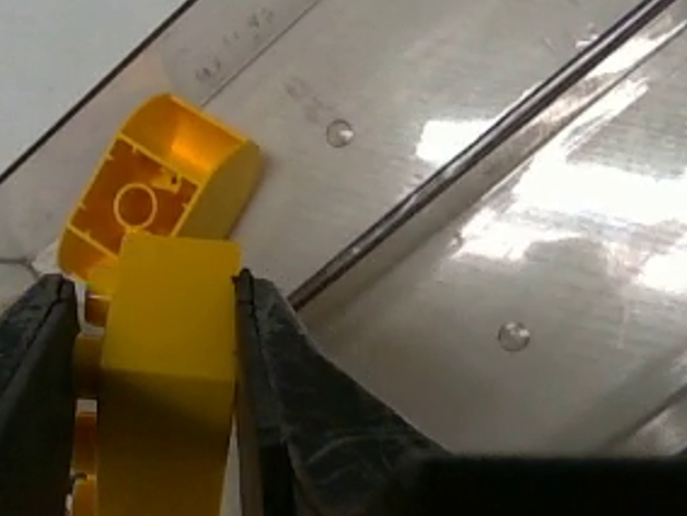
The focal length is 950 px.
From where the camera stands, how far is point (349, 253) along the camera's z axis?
291mm

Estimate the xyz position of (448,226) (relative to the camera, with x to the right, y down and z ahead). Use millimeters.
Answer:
(30, -10, 287)

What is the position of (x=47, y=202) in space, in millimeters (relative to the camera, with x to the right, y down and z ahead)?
(-90, -17, 280)

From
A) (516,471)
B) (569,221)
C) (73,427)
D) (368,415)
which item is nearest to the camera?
(516,471)

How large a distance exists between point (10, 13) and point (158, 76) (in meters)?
0.093

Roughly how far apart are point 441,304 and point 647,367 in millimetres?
57

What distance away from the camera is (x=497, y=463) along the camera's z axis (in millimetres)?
36

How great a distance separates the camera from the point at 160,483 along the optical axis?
140 mm

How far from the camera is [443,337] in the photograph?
11.28 inches

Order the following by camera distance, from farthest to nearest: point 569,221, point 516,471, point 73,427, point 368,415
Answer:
point 569,221 → point 73,427 → point 368,415 → point 516,471

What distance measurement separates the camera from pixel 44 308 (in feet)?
0.400

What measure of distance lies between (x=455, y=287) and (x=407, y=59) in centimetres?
6.9

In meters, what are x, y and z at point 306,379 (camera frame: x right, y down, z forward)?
(-0.004, 0.013, 0.102)

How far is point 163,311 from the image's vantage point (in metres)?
0.138

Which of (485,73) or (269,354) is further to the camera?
(485,73)

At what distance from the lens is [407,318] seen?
0.289 meters

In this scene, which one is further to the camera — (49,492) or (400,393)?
(400,393)

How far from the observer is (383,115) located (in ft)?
0.956

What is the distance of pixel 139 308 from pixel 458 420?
0.541 ft

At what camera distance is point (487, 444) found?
284mm

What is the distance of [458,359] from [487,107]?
2.90 inches

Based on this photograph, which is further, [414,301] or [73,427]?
[414,301]
